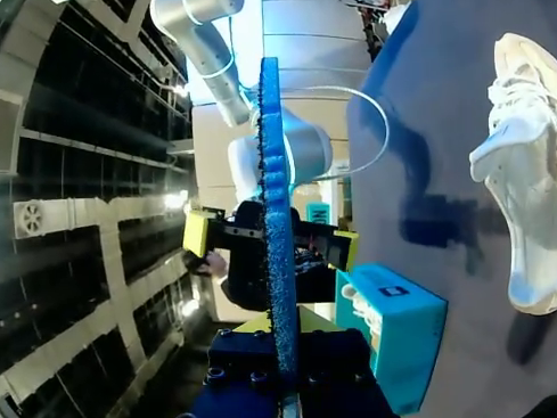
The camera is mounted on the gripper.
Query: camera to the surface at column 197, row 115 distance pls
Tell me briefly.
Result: Close to 6.9 ft.
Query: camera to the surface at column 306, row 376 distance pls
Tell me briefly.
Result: Close to 0.2 ft.
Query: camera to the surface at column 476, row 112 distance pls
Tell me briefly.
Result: Close to 0.8 ft.
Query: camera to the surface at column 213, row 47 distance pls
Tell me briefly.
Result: Close to 1.3 ft.
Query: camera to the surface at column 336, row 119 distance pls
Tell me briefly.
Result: Close to 6.8 ft.
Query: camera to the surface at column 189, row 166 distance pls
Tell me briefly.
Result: Close to 22.0 ft.
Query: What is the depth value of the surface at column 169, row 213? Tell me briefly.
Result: About 20.1 ft.
